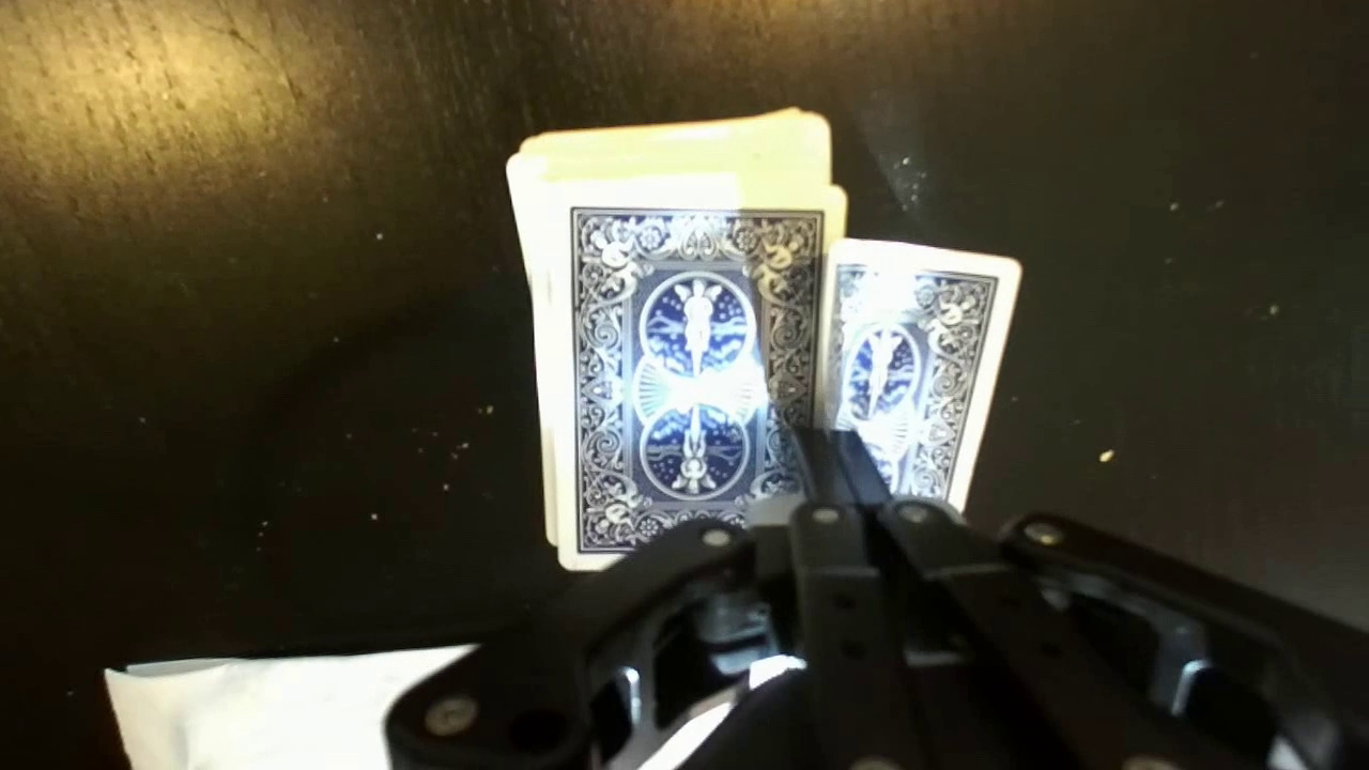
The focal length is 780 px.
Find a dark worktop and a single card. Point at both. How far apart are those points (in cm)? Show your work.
Dark worktop: at (267, 481), depth ≈ 18.5 cm
Single card: at (925, 354), depth ≈ 17.8 cm
Offset across the image ≈ 15.6 cm
Depth offset = 18.5 − 17.8 = 0.7 cm
Distance = √(offset across the image² + depth offset²) = √(15.6² + 0.7²) = 15.6 cm
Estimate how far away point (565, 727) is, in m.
0.09
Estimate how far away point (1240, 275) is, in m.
0.19
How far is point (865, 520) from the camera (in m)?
0.13
